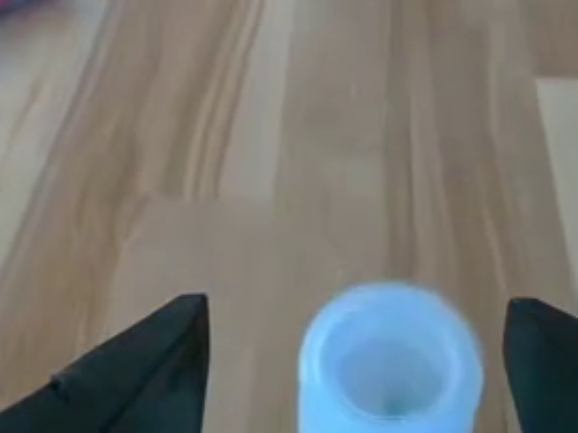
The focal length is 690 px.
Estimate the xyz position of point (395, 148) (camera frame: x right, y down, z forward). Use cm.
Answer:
(3.5, -2.2, 22.7)

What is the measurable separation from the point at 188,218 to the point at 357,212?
0.171 ft

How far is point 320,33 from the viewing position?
0.263 meters

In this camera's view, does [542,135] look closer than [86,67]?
Yes

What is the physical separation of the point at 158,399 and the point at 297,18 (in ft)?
0.707

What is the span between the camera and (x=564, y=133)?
226 millimetres

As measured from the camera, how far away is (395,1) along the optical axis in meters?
0.272

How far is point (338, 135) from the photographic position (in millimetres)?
232

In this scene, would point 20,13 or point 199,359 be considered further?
point 20,13

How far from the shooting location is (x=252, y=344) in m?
0.189

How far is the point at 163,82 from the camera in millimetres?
252

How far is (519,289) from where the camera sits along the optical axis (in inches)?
7.60

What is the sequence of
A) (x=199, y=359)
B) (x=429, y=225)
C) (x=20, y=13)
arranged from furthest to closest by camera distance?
1. (x=20, y=13)
2. (x=429, y=225)
3. (x=199, y=359)

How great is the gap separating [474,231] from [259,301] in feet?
0.221

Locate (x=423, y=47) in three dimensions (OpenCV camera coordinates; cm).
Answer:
(5.0, -6.2, 25.5)

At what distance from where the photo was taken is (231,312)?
0.195 meters

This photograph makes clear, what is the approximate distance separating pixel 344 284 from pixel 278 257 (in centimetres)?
2.2

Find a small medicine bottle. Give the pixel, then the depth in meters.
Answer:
[389, 408], 0.115 meters
